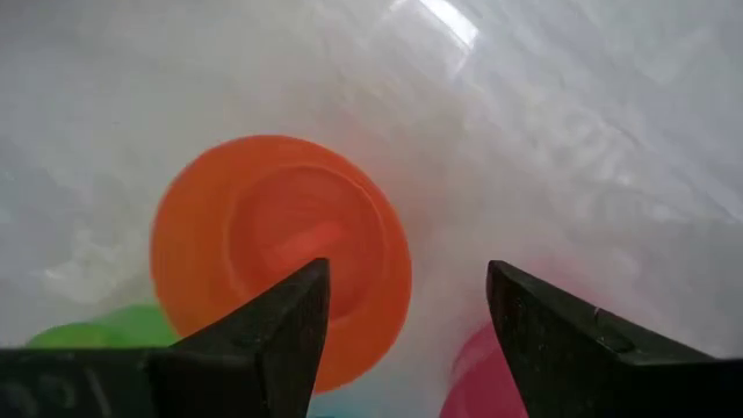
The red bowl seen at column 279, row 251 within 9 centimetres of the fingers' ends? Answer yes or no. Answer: no
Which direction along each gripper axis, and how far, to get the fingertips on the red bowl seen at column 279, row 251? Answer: left: 6.7 centimetres, down: 4.2 centimetres and forward: 10.0 centimetres
